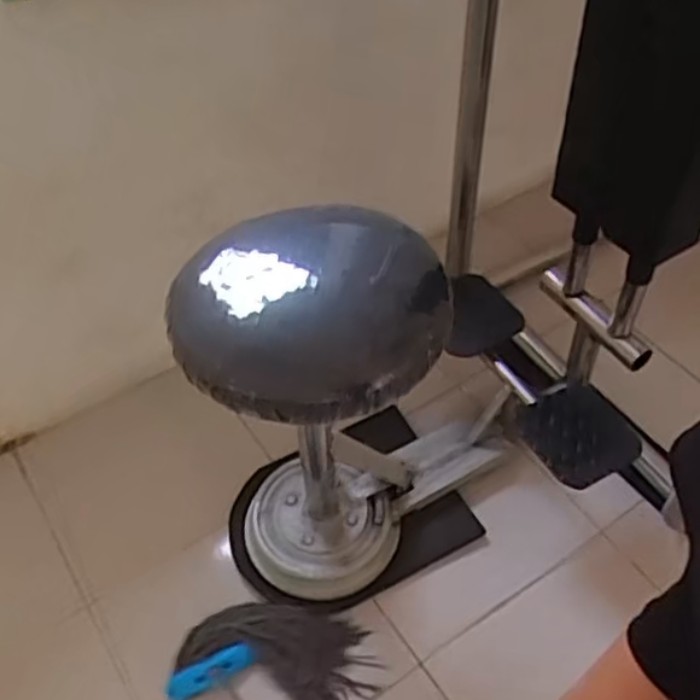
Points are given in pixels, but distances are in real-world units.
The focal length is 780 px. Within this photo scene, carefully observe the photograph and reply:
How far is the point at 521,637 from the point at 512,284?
789 millimetres

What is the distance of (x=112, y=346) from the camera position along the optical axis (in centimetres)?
150.9

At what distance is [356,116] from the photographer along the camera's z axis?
1.404 m

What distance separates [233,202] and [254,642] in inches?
33.28

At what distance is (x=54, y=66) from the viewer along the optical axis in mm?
1218

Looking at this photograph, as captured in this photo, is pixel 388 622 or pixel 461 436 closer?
pixel 388 622

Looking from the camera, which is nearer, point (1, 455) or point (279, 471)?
point (279, 471)

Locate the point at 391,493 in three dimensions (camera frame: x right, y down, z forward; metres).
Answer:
(0.071, 0.244, 1.336)

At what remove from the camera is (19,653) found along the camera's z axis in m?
1.221

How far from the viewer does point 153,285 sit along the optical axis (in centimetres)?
168.4

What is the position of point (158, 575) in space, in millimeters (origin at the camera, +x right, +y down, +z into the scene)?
(-321, 377, 1320)

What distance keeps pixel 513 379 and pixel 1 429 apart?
963 millimetres

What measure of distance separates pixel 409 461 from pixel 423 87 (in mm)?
633

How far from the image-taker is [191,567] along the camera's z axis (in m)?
1.339

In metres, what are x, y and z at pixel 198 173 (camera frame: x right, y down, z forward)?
(-0.292, -0.342, 1.520)

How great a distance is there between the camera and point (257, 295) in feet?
3.590

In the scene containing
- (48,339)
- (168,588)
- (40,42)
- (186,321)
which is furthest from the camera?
(48,339)

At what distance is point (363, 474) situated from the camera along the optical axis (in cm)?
133.4

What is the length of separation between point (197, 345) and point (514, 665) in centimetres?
70.0

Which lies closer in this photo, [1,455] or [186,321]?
[186,321]

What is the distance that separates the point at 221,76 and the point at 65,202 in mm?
370

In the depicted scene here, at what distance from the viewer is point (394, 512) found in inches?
52.53

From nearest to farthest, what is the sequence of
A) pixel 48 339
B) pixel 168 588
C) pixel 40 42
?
1. pixel 40 42
2. pixel 168 588
3. pixel 48 339
